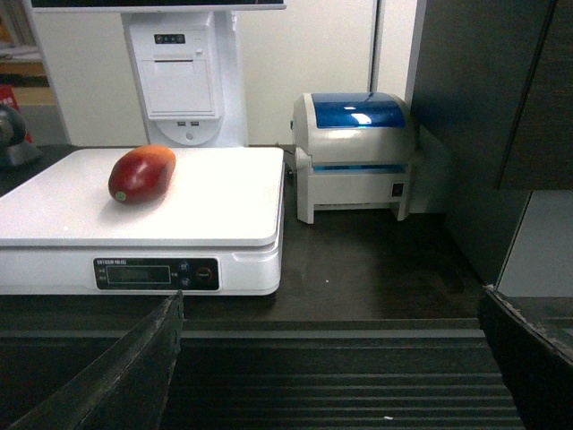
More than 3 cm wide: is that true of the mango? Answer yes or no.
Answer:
yes
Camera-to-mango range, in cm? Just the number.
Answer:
39.8
